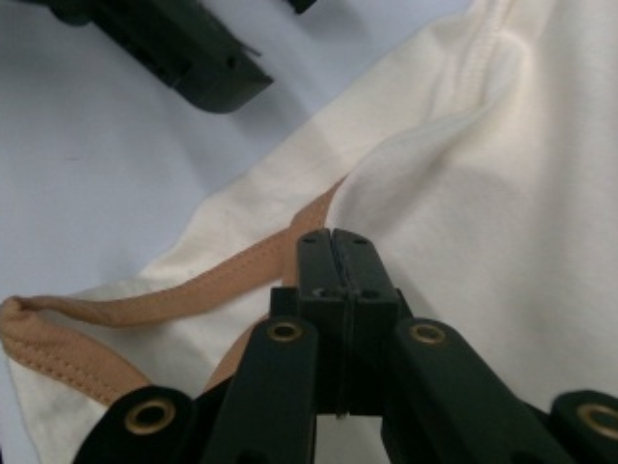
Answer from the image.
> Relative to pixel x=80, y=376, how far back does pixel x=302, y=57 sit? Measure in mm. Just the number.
73
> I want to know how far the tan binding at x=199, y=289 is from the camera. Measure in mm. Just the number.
101
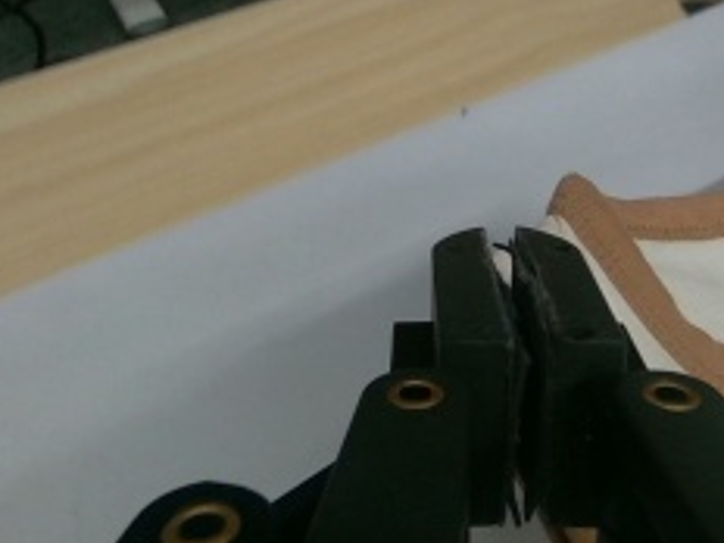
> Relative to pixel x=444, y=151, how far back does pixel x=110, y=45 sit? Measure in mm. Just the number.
990
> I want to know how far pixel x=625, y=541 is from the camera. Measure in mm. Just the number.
68
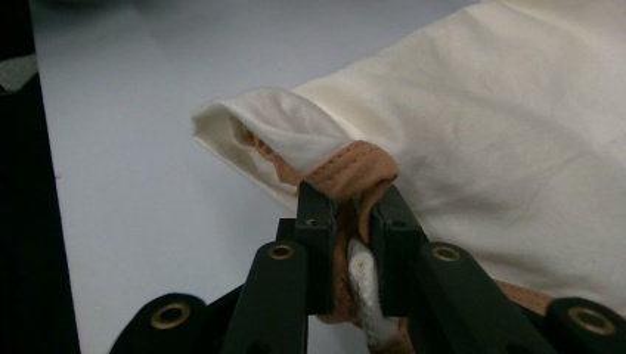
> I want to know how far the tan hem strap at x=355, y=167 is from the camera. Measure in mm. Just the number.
86
